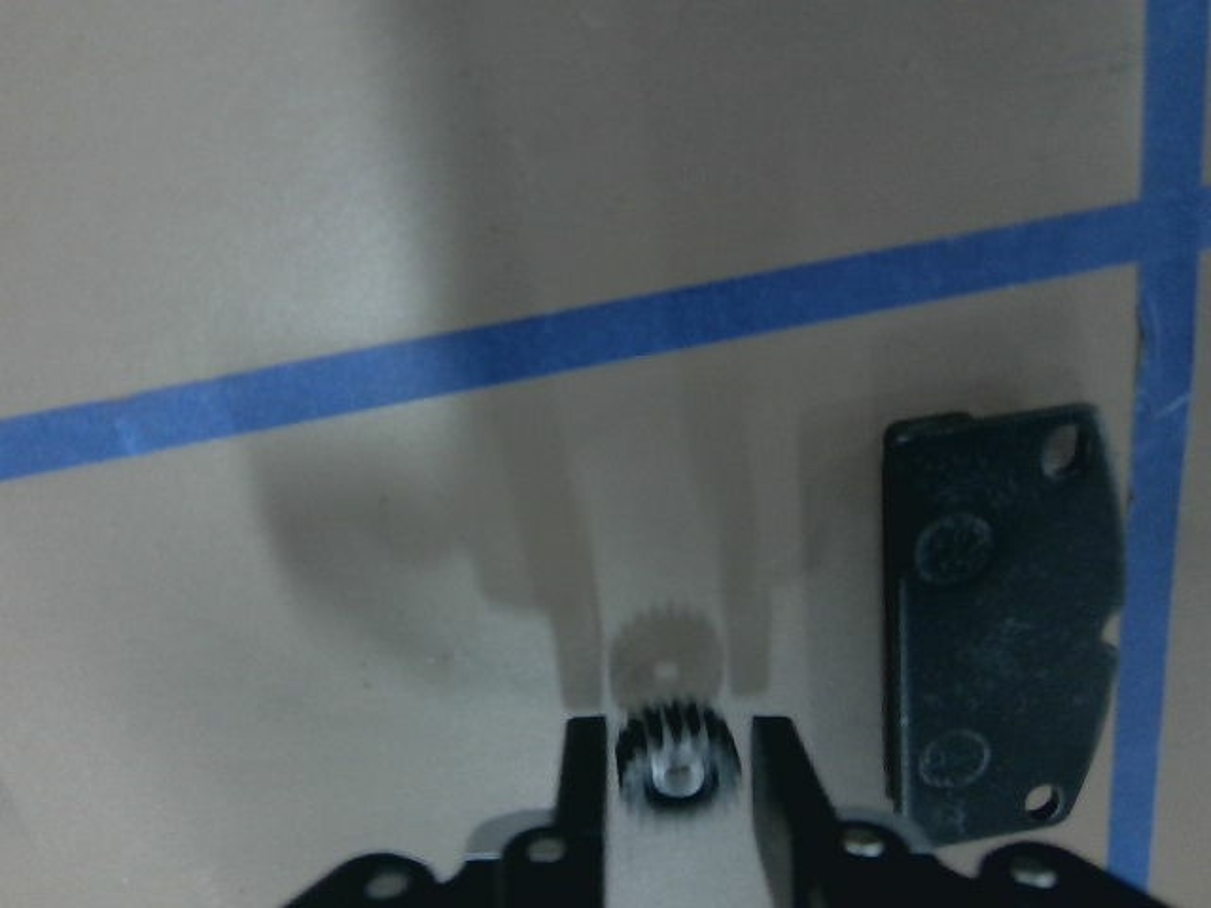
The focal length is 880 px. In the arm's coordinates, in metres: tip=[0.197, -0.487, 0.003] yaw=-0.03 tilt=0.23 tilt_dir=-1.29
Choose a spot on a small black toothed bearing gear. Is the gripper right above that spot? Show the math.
Small black toothed bearing gear: at (678, 761)
Going straight down, the gripper lands at: (678, 772)
Error right in the picture: about 0.000 m
Error up in the picture: about 0.003 m
Picture right, in the arm's axes = (cos(yaw), sin(yaw)) = (cos(-0.03), sin(-0.03)) = (1.000, -0.030)
Picture up, in the arm's axes = (-sin(yaw), cos(yaw)) = (0.030, 1.000)
Move = error right * picture right + error up * picture up = 0.000 * (1.000, -0.030) + 0.003 * (0.030, 1.000) = (0.000, 0.003) m
Target = tip + move = (0.197, -0.487) + (0.000, 0.003) = (0.197, -0.484) m
Length of the move = sqrt(0.000^2 + 0.003^2) = 0.003 m
Lined up (within 0.02 m)? 0.003 < 0.02, so yes
